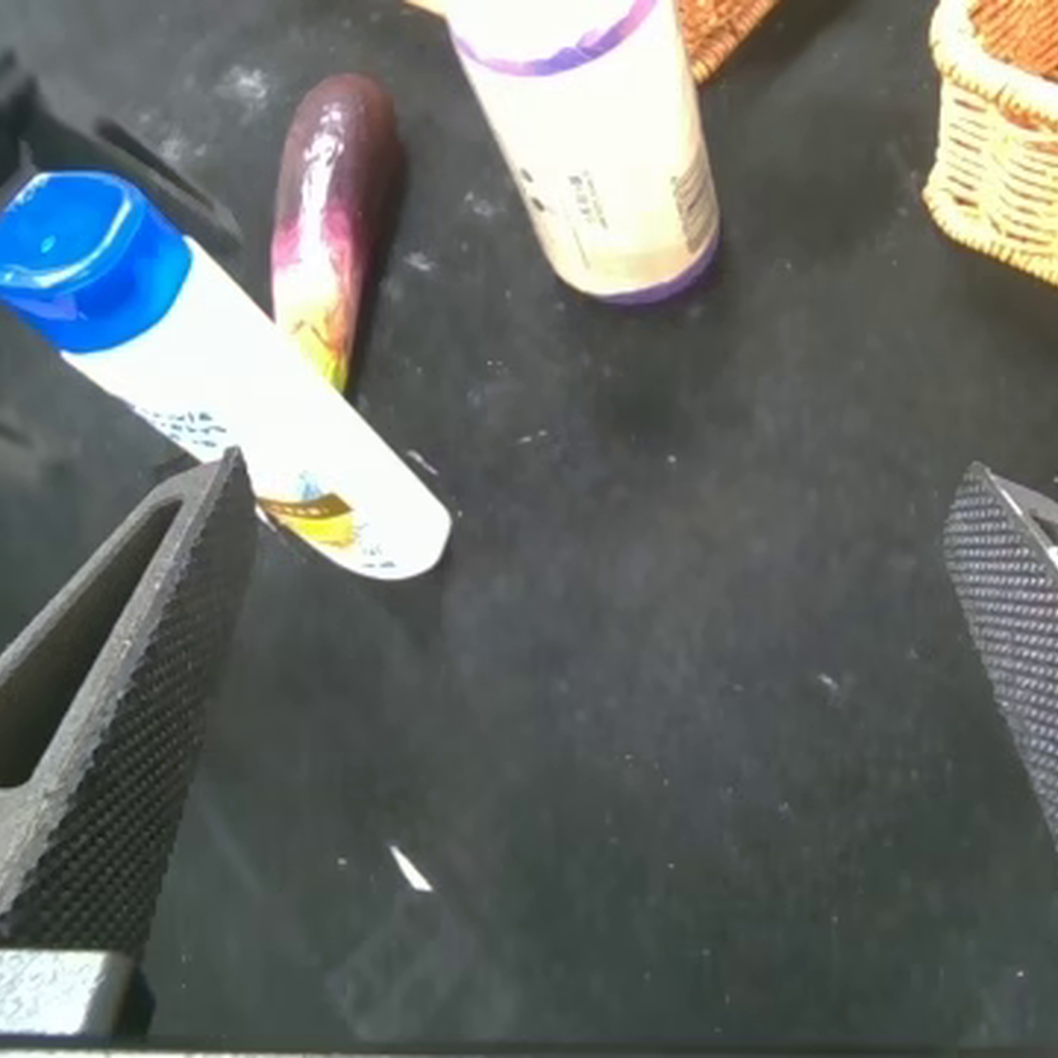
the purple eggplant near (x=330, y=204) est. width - 4.5 cm
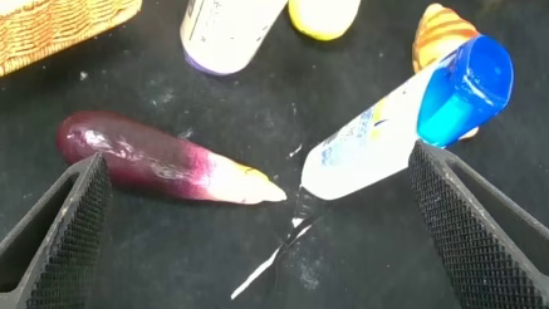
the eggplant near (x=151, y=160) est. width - 4.0 cm
